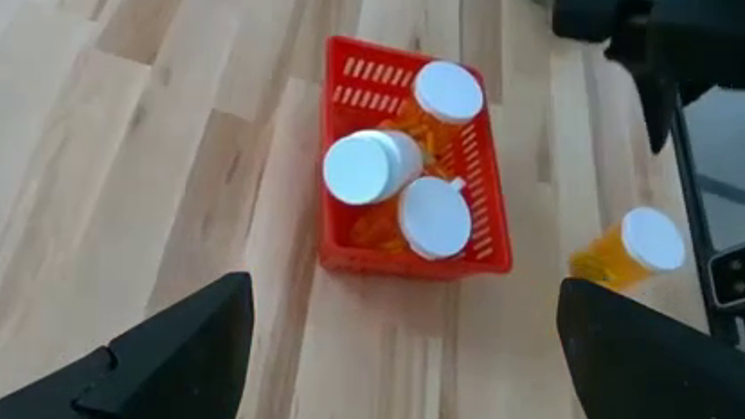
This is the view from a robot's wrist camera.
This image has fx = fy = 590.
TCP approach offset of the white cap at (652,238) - 253 mm
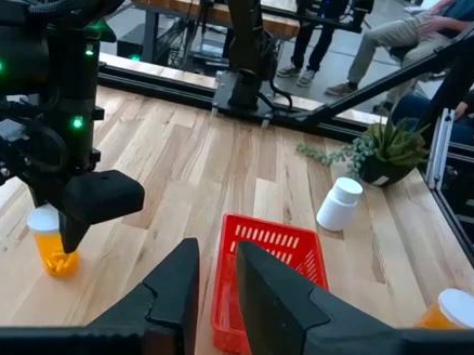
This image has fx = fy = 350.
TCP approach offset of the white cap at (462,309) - 190 mm
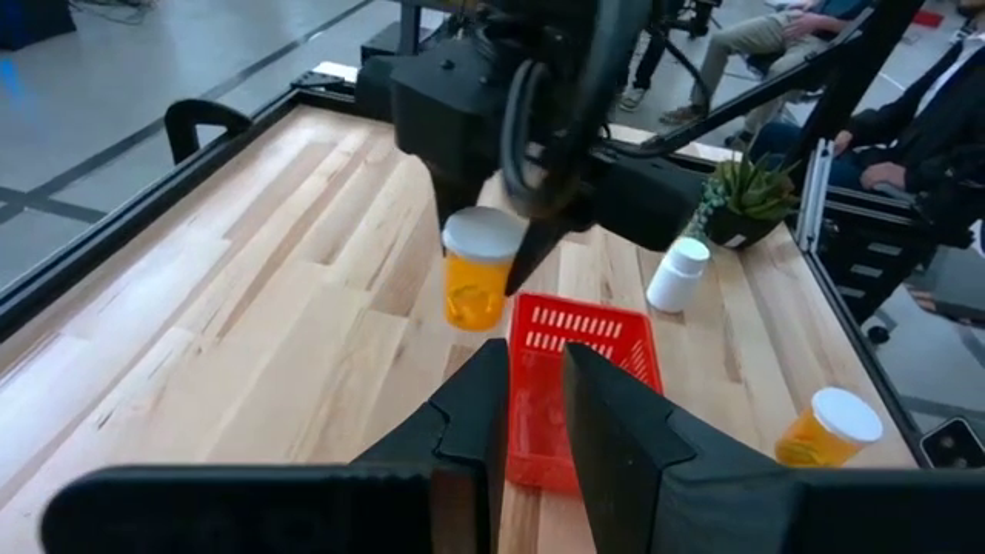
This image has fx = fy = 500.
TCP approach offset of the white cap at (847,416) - 205 mm
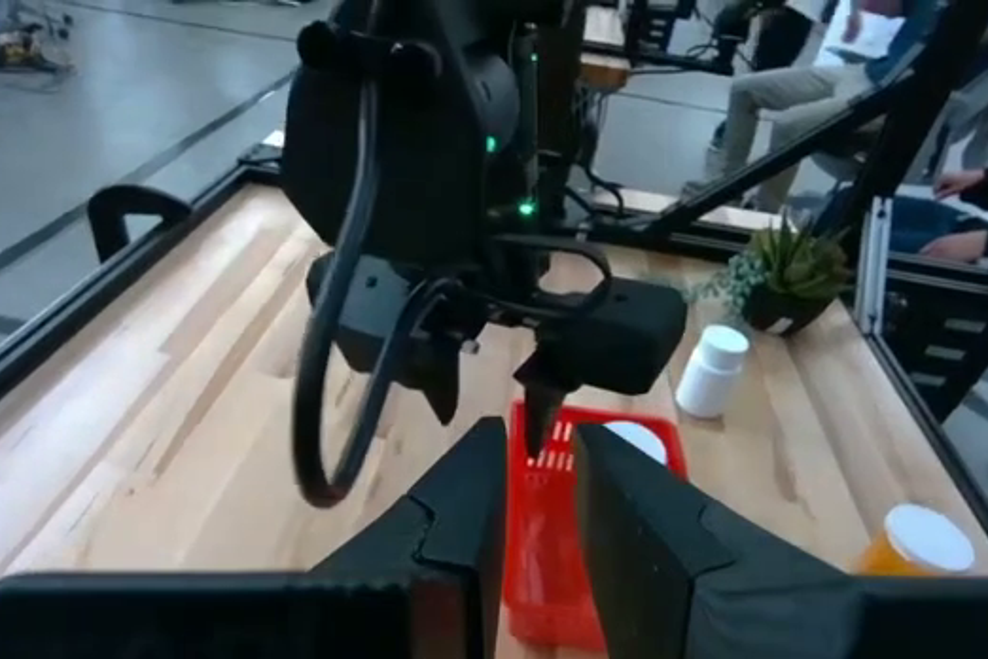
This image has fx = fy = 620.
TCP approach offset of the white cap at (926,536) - 200 mm
